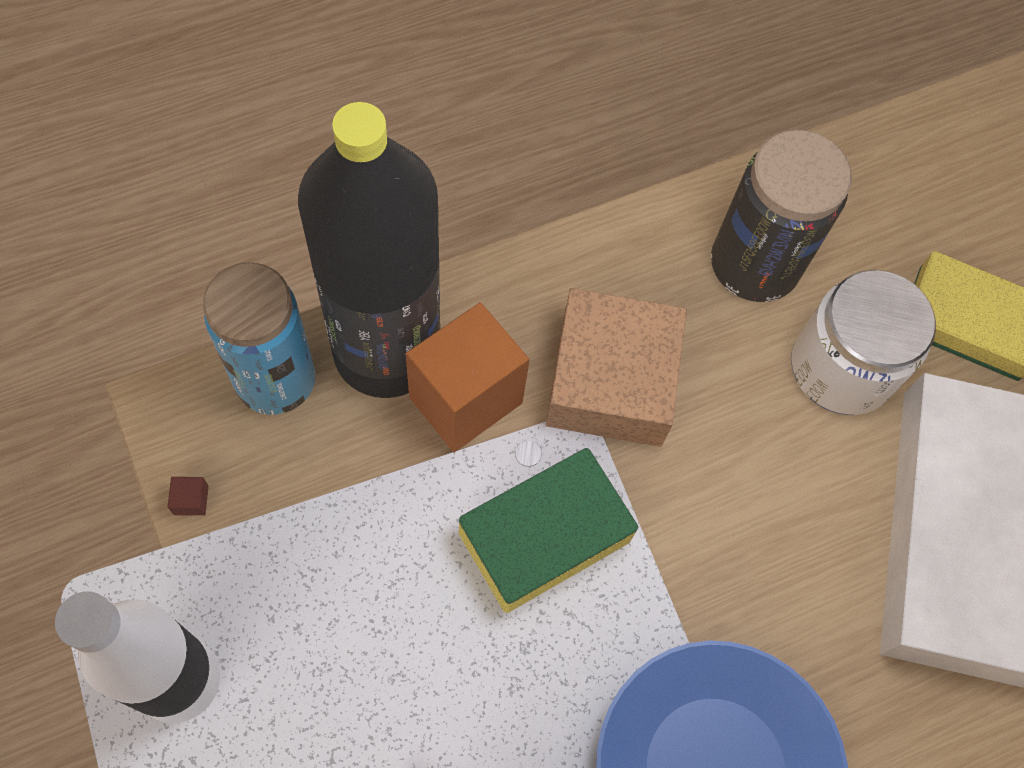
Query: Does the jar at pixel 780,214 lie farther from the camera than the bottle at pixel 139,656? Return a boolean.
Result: true
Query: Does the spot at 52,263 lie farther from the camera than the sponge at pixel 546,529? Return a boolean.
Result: true
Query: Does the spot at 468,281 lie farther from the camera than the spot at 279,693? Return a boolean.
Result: true
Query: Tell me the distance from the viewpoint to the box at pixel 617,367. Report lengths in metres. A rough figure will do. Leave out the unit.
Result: 0.88
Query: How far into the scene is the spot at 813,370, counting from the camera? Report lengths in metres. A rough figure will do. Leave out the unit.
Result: 0.90
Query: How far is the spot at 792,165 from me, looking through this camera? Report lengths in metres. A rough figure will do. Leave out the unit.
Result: 0.85
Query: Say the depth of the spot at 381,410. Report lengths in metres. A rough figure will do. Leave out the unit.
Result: 0.92
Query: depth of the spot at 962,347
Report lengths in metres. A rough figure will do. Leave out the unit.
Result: 0.95
